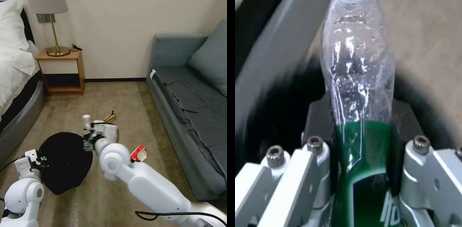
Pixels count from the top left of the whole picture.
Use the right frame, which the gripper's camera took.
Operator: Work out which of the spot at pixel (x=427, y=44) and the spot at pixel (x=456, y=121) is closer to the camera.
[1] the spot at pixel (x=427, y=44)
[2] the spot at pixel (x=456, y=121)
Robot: 2
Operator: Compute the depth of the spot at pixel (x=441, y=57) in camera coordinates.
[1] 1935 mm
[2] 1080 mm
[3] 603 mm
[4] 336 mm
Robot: 3
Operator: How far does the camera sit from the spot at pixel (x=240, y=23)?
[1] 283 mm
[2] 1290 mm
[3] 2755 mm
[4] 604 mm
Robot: 4
